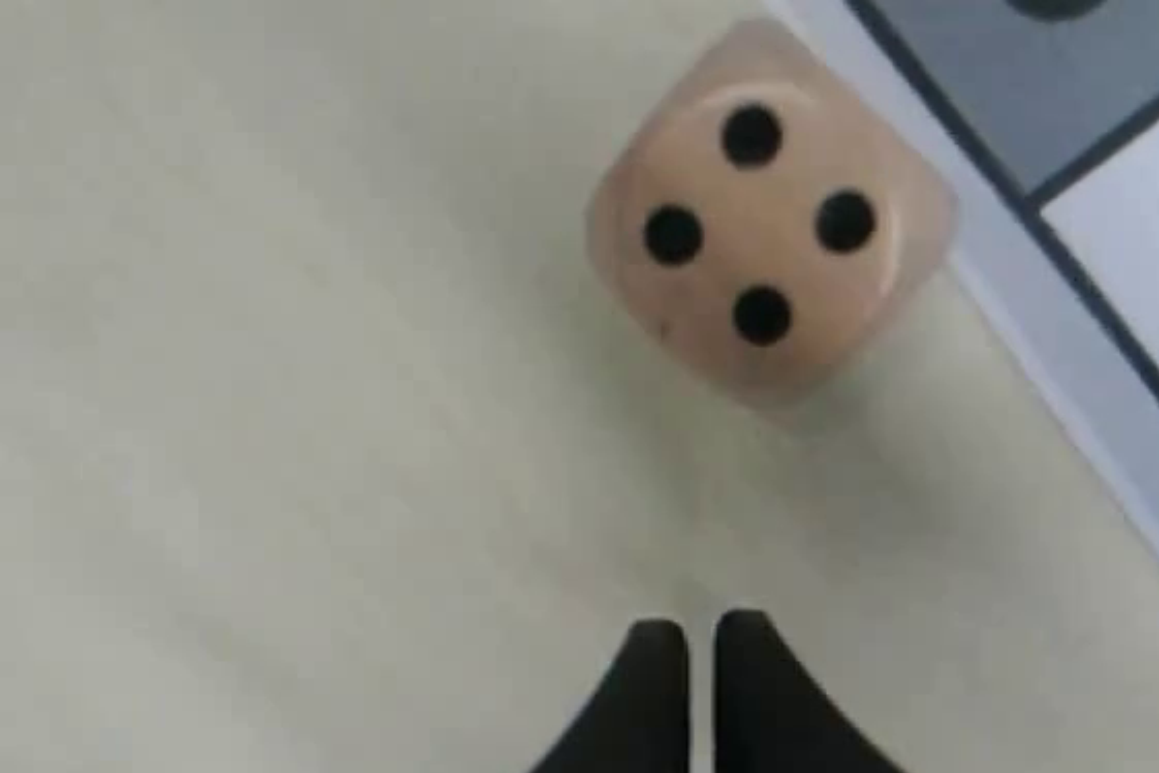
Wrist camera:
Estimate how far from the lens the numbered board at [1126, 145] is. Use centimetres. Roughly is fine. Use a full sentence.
From the lens, the numbered board at [1126, 145] is about 12 centimetres away.
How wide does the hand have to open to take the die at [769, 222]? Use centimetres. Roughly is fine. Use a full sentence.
The real-world width of the die at [769, 222] is close to 3 centimetres.
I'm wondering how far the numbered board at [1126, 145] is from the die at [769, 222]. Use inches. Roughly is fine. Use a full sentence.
The 3D distance between the die at [769, 222] and the numbered board at [1126, 145] comes to 2 inches.
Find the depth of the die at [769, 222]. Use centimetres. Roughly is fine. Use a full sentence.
Relative to the camera, the die at [769, 222] sits at a depth of 10 centimetres.
